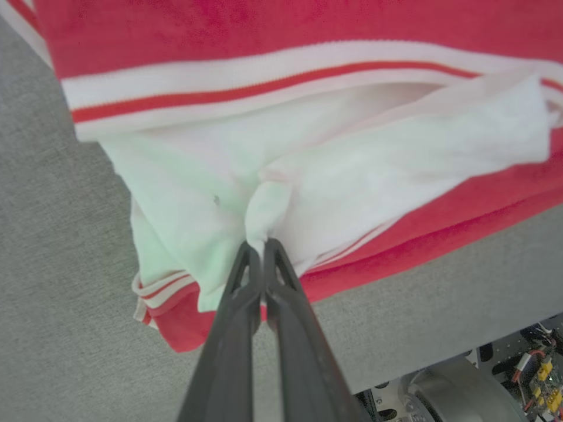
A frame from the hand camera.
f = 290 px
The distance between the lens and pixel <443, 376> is 16.6 inches.
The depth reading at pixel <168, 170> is 4.3 inches.
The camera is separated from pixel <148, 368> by 6.5 inches.
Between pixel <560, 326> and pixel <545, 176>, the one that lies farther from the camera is pixel <560, 326>.
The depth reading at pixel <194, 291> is 5.4 inches.
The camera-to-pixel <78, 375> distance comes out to 6.2 inches.
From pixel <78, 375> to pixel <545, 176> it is 11.0 inches.
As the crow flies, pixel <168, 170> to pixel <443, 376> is 19.1 inches.
